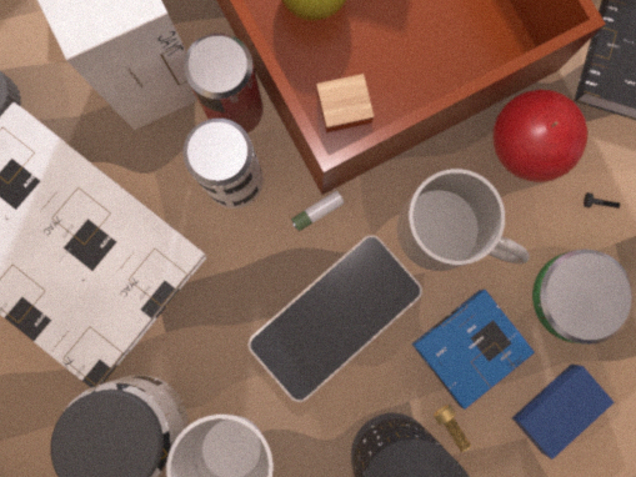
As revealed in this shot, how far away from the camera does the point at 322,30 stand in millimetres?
733

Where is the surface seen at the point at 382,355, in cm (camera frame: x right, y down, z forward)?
(6.0, 10.7, 70.6)

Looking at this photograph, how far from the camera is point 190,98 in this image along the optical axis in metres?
0.713

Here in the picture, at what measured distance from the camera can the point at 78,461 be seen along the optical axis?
0.585 metres

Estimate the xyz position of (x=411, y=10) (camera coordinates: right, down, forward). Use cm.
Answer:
(9.0, -22.0, 73.5)

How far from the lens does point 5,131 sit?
2.294ft

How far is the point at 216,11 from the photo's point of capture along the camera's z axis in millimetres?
737

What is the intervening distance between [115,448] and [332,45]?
16.03 inches

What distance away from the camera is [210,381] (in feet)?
2.307

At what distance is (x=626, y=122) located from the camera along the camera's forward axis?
2.390 feet

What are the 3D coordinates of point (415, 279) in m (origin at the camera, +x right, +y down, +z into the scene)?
(0.090, 0.037, 0.706)

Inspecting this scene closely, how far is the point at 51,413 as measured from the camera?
0.700 m

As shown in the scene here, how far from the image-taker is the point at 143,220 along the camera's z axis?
2.270ft

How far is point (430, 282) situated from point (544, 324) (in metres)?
0.110
